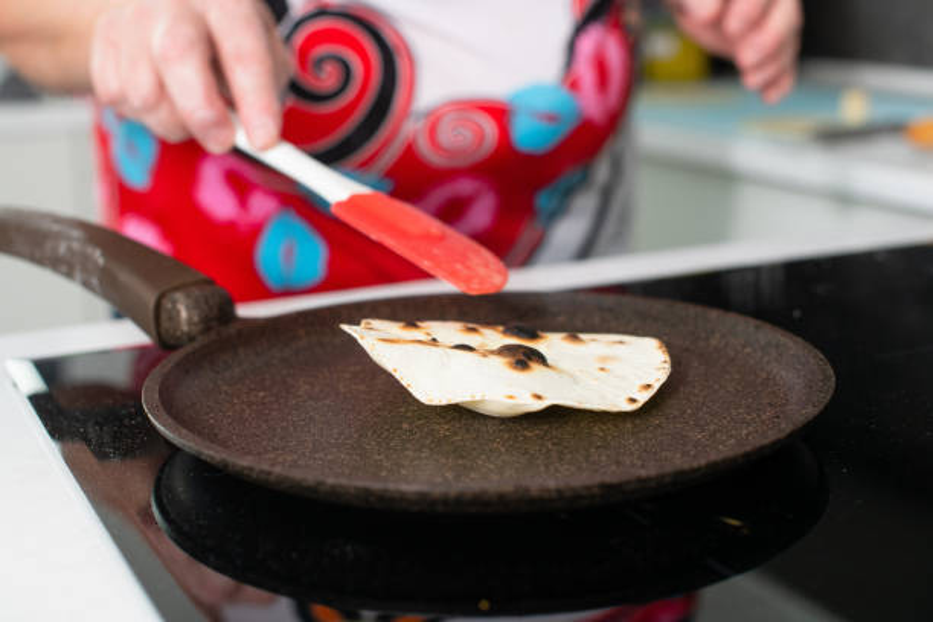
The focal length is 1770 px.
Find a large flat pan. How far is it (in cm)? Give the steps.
Location: (467, 453)
Endpoints: (150, 410), (827, 398)
Apparent size = √((827 − 150)² + (410 − 398)²) = 677 px
Physical size ≈ 24.3 cm
Distance = focal length × physical size / apparent size = 1770 × 24.3 / 677 = 63.5 cm
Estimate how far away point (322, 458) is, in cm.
60.9
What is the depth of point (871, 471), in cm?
60.0
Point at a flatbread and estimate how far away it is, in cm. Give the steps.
Location: (514, 365)
Endpoints: (340, 325), (666, 377)
Apparent size = √((666 − 340)² + (377 − 325)²) = 330 px
Physical size ≈ 12.0 cm
Distance = focal length × physical size / apparent size = 1770 × 12.0 / 330 = 64.4 cm
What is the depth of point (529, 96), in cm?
102.3
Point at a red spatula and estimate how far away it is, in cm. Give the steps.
Location: (389, 221)
Endpoints: (237, 133), (502, 285)
Apparent size = √((502 − 237)² + (285 − 133)²) = 305 px
Physical size ≈ 12.4 cm
Distance = focal length × physical size / apparent size = 1770 × 12.4 / 305 = 72.0 cm
